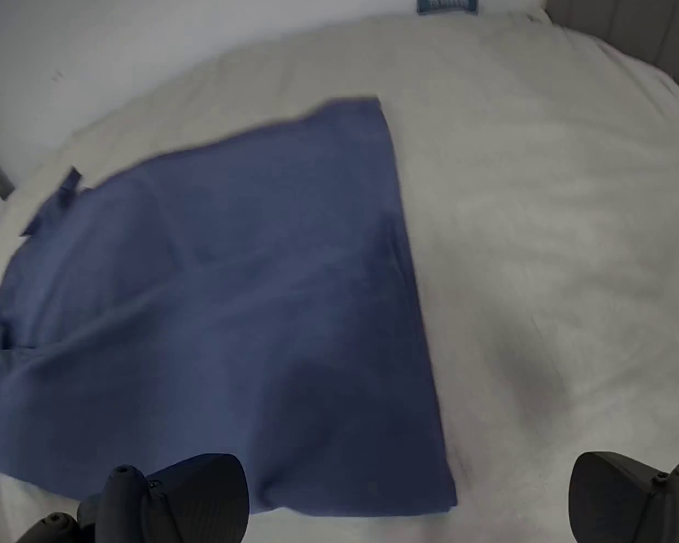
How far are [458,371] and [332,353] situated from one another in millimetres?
67

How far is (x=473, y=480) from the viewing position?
0.372 feet

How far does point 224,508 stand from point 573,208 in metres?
0.258

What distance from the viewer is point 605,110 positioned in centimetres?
23.6

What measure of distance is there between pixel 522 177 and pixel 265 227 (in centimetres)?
19.6

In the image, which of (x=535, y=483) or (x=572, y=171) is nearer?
(x=535, y=483)

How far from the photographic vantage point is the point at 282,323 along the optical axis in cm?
18.1

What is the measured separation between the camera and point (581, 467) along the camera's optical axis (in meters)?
0.061

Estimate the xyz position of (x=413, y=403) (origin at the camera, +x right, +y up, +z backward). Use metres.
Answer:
(0.035, -0.065, -0.140)

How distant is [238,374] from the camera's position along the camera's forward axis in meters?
0.171

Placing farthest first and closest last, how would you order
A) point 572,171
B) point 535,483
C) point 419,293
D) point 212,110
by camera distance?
point 212,110, point 572,171, point 419,293, point 535,483

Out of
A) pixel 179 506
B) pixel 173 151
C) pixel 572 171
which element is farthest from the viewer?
pixel 173 151

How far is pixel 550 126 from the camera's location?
231mm

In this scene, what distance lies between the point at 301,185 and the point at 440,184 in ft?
0.351

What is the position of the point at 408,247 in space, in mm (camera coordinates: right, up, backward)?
(43, 15, -189)

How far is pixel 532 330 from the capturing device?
144 millimetres

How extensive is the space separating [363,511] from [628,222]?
26.2 centimetres

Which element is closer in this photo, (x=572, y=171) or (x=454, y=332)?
(x=454, y=332)

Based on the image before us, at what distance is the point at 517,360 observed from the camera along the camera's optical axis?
138 millimetres

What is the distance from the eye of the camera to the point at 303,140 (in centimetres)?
28.2

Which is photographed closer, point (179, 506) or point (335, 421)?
point (179, 506)

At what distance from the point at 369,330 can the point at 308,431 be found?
6.2 centimetres

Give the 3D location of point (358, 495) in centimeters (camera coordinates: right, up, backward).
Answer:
(0.4, -10.4, -12.1)
